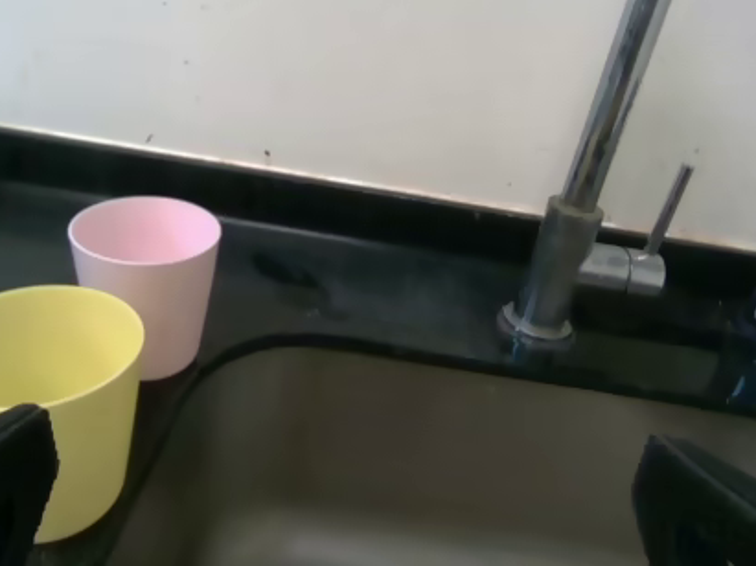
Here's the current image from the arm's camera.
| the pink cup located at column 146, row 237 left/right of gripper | left |
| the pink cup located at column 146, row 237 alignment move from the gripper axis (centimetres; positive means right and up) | (-11.8, -8.5) |
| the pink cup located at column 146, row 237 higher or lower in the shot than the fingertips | higher |
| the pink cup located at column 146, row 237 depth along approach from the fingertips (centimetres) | 23.2 |
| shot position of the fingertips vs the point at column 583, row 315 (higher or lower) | lower |
